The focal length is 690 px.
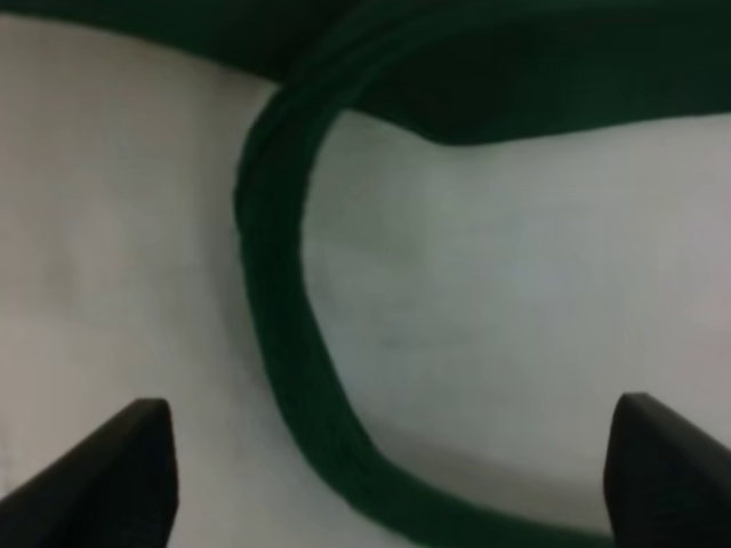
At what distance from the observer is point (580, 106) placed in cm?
15.5

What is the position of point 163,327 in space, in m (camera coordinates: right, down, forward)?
(-0.051, 0.012, 0.171)

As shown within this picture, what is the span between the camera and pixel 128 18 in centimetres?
14.8

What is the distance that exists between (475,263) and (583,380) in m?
0.043

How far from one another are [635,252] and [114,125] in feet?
0.409

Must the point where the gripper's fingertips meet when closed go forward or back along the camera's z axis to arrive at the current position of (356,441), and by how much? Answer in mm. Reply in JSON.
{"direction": "forward", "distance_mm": 56}

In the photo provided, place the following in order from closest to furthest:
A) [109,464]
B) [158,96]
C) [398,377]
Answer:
[109,464] < [158,96] < [398,377]

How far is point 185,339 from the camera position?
17.2 cm

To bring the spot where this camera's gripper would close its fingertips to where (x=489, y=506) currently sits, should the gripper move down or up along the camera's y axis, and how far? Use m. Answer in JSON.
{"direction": "down", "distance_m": 0.032}

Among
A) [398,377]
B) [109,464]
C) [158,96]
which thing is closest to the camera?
[109,464]

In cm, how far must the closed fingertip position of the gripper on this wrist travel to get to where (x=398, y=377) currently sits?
5.3

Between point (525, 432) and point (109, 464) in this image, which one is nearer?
point (109, 464)

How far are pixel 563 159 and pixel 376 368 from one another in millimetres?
68

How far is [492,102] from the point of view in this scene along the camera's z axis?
154 millimetres

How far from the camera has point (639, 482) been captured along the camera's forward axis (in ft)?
0.362

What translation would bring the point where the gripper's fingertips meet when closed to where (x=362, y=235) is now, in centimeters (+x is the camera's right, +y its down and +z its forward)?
(-0.6, -4.0, 4.1)

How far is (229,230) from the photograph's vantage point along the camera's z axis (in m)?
0.163

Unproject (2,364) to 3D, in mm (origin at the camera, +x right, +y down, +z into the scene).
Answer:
(-90, 21, 172)

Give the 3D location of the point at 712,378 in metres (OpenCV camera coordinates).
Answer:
(0.087, 0.026, 0.179)

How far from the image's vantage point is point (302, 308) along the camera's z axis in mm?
169

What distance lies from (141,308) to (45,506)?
8.7cm

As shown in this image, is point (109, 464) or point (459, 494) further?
point (459, 494)

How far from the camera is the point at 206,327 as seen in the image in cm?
17.1

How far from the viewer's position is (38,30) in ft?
0.490

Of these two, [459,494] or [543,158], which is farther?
[459,494]

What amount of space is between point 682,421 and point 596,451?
8.0cm

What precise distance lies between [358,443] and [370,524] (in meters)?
0.027
